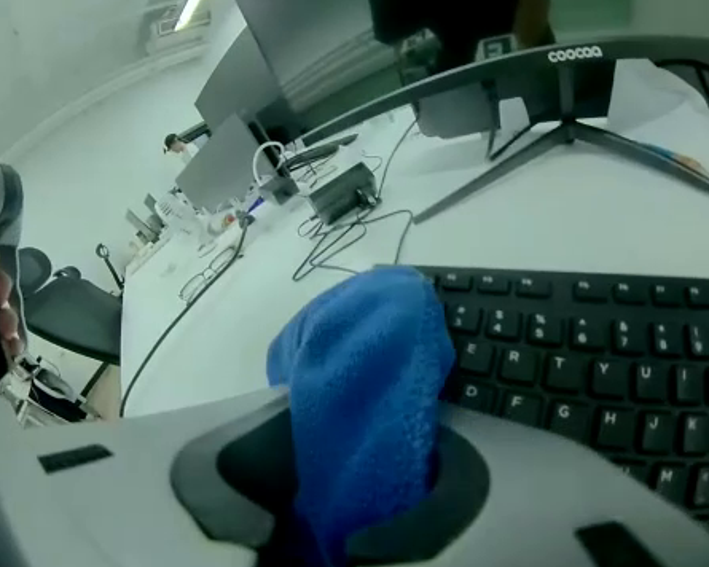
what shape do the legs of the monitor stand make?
a wide v shape
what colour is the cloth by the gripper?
the cloth is blue.
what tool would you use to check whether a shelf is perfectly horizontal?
a spirit level
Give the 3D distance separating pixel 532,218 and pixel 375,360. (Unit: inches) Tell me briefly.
The estimated distance from pixel 375,360 to pixel 532,218 is 7.2 inches.
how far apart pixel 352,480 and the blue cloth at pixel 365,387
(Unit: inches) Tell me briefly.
Taking depth into account, pixel 352,480 and the blue cloth at pixel 365,387 are 1.3 inches apart.
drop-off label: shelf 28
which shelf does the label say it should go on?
shelf 28
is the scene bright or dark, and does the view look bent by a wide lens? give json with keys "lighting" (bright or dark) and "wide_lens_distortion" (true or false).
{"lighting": "bright", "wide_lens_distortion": true}
